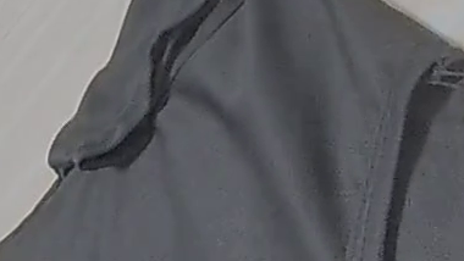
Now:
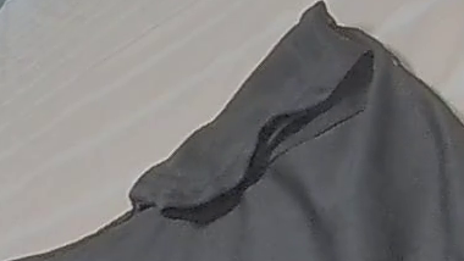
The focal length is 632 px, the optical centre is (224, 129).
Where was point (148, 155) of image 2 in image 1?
[57, 119]
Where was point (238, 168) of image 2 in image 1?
[142, 98]
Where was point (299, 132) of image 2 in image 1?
[191, 42]
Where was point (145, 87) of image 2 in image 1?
[42, 57]
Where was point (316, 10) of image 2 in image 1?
out of view
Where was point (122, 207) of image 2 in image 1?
[48, 179]
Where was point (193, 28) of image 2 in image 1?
out of view
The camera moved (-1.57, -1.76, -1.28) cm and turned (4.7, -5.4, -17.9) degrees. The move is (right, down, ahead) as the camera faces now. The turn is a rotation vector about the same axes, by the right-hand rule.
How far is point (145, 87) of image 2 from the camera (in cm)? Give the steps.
Same point in image 1: (42, 57)
Lens distortion: too large to triangulate
Depth by eye ≈ 53.2 cm
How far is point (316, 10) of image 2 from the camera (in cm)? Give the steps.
Same point in image 1: out of view, so can't triangulate
Depth by eye ≈ 33.8 cm
